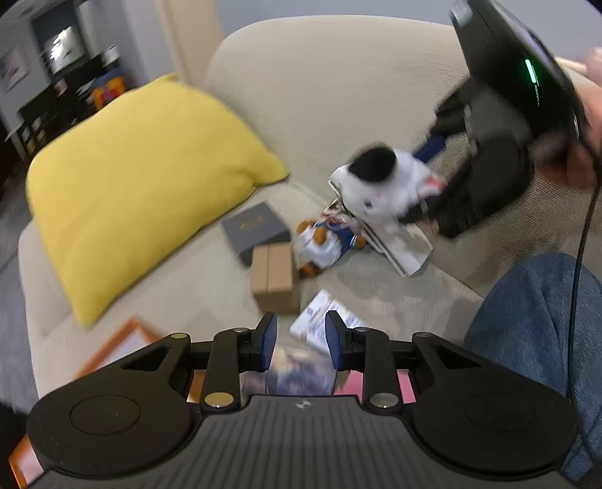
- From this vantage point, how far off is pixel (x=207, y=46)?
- 153.9 cm
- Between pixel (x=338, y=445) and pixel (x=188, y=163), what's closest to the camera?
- pixel (x=338, y=445)
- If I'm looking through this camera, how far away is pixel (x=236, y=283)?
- 35.0 cm
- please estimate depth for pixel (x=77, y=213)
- 30.4 cm
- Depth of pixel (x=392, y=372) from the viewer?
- 7.2 cm
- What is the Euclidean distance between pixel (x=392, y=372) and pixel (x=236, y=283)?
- 29.9 cm
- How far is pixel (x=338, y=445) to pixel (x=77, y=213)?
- 42.8 cm
